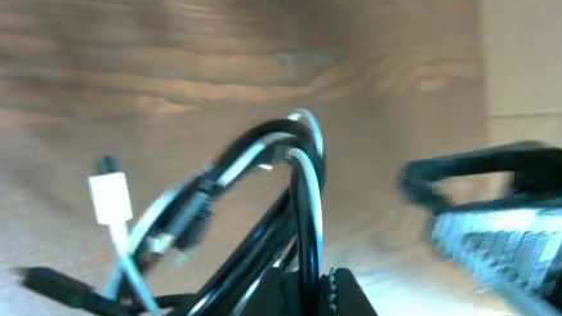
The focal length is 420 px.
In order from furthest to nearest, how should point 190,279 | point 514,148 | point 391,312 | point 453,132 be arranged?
point 453,132 → point 391,312 → point 190,279 → point 514,148

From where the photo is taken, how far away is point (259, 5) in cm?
40.4

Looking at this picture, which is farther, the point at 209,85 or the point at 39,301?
the point at 209,85

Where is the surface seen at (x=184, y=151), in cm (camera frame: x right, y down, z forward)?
(-7.9, -0.6, 35.5)

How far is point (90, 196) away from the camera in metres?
0.307

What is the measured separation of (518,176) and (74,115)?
28.2 centimetres

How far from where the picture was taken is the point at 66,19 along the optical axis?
0.952 ft

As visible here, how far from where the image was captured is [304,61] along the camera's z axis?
1.470 feet

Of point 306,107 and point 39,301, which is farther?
point 306,107

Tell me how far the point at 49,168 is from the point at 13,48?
79mm

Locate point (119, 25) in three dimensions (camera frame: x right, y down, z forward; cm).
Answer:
(-11.9, -9.8, 31.4)

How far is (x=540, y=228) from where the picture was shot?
0.151m

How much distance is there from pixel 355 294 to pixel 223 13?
0.342 metres

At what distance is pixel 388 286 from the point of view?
22.52 inches

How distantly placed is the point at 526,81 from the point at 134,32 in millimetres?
708

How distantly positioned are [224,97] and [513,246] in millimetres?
279

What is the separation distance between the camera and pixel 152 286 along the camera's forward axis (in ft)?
1.116

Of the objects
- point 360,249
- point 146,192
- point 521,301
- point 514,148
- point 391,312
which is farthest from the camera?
point 391,312

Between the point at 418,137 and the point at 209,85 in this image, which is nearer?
the point at 209,85

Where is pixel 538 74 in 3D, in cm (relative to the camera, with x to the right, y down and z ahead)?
(47.1, -15.3, 72.6)

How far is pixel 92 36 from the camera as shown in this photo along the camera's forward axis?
302 mm

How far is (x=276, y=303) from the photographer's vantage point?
0.248ft

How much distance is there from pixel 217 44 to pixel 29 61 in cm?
14.8
